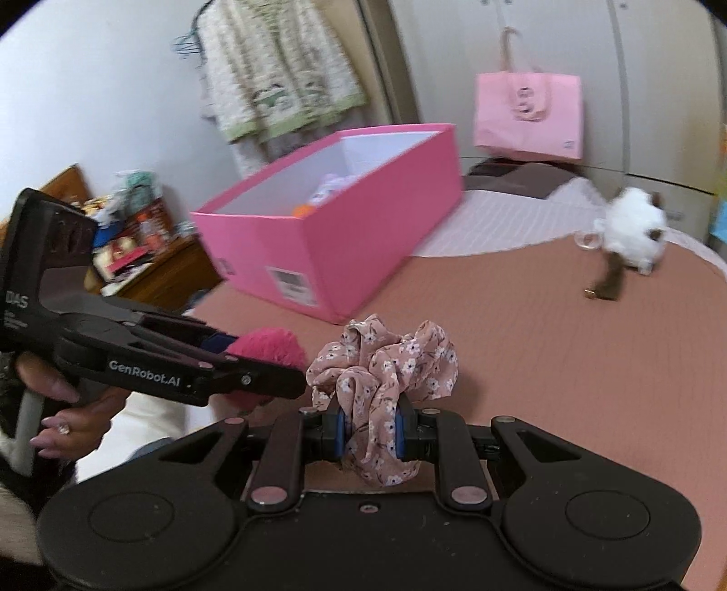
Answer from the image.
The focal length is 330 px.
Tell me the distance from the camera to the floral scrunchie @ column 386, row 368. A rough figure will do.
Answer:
Estimated at 13 centimeters.
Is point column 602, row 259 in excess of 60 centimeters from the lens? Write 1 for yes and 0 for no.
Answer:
0
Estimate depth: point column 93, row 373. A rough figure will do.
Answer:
Roughly 11 centimeters.
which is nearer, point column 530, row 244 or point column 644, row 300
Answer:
Point column 644, row 300 is in front.
